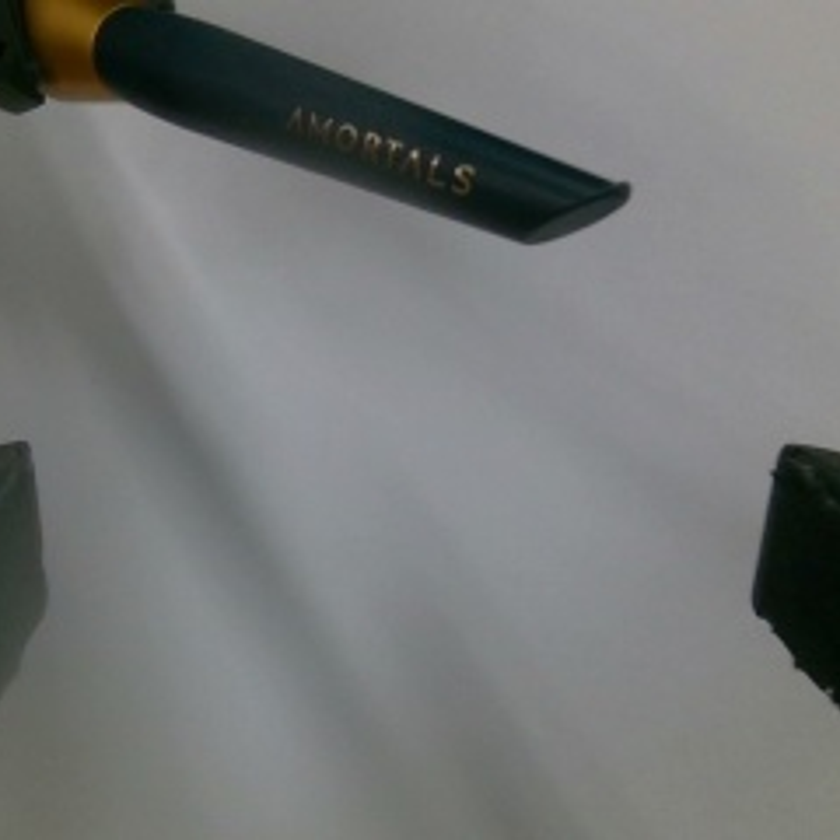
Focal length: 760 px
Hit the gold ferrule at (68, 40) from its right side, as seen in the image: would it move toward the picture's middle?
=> no
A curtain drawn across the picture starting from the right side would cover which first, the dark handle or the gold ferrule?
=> the dark handle
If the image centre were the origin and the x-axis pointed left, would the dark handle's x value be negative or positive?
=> positive
